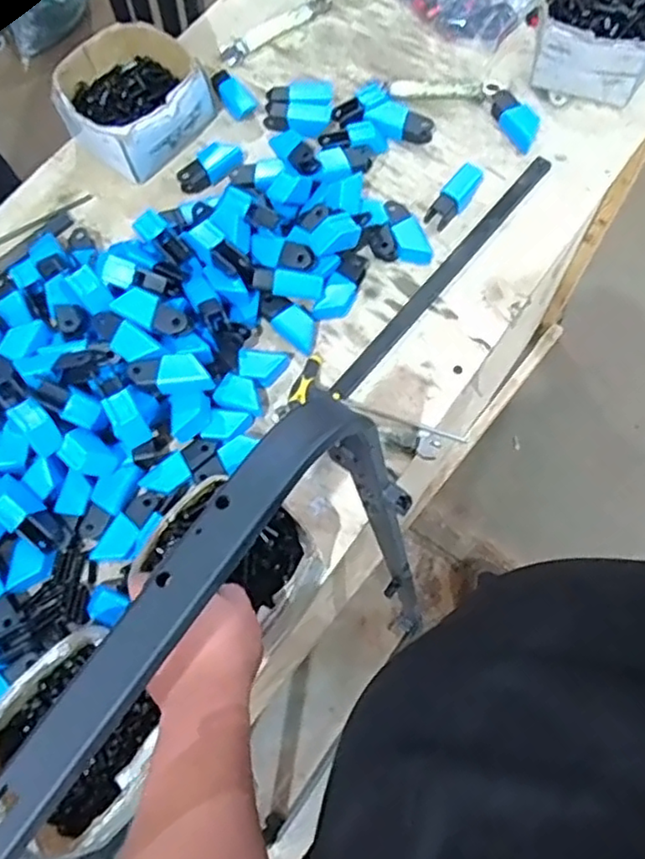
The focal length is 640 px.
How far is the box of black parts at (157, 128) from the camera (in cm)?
80.2
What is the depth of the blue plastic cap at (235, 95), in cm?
82.8
